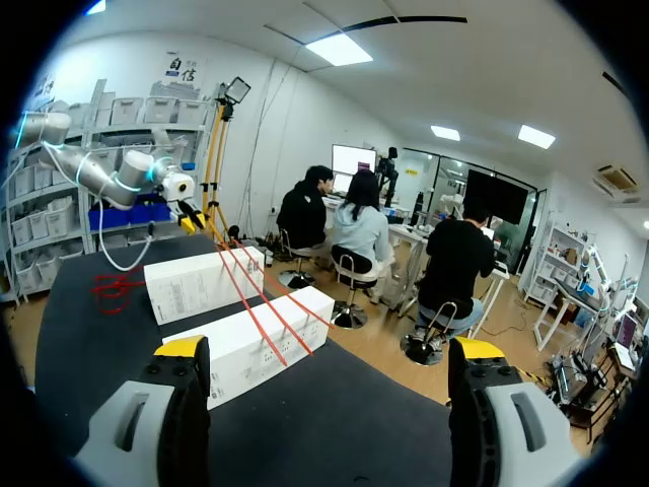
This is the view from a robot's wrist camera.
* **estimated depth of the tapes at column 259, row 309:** 30.2 cm
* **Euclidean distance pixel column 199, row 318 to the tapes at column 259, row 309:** 19.6 cm
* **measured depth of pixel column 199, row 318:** 37.7 cm
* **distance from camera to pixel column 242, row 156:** 233.8 cm
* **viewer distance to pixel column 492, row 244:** 102.8 cm
